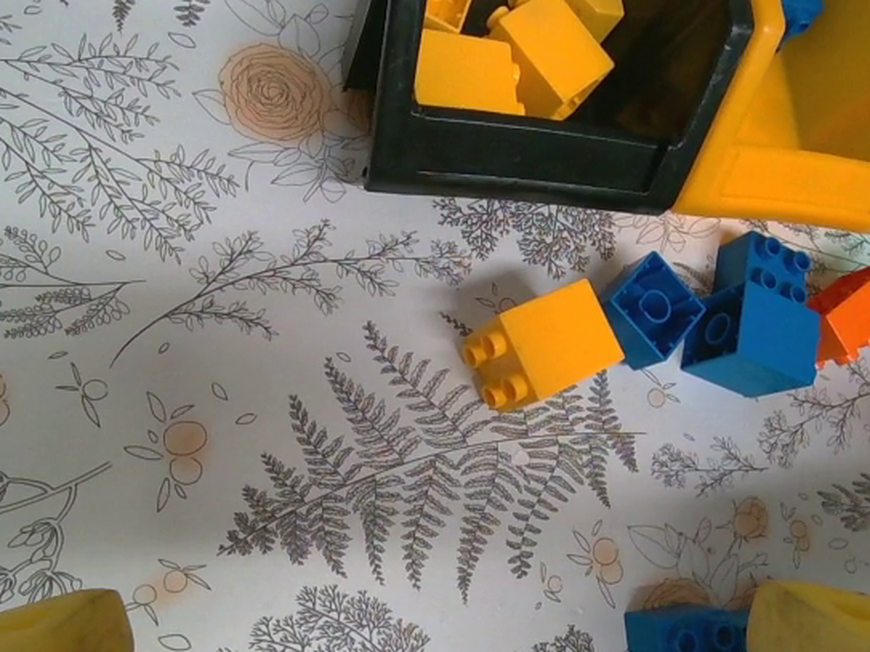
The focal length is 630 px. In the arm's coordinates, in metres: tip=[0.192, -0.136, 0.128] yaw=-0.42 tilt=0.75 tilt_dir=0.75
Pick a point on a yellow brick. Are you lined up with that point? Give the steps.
Yellow brick: pixel (542, 342)
Where the gripper would land if it went straight down: (313, 569)
Offset right in the picture ~ 0.069 m
Offset up in the picture ~ 0.072 m
Picture right, in the arm's axes = (cos(yaw), sin(yaw)) = (cos(-0.42), sin(-0.42)) = (0.913, -0.408)
Picture up, in the arm's axes = (-sin(yaw), cos(yaw)) = (0.408, 0.913)
Move = offset right * picture right + offset up * picture up = 0.069 * (0.913, -0.408) + 0.072 * (0.408, 0.913) = (0.092, 0.038) m
Goal = tip + move = (0.192, -0.136) + (0.092, 0.038) = (0.284, -0.098) m
Distance to move = sqrt(0.092**2 + 0.038**2) = 0.100 m
Lined up (within 0.02 m)? 0.100 >= 0.02, so no
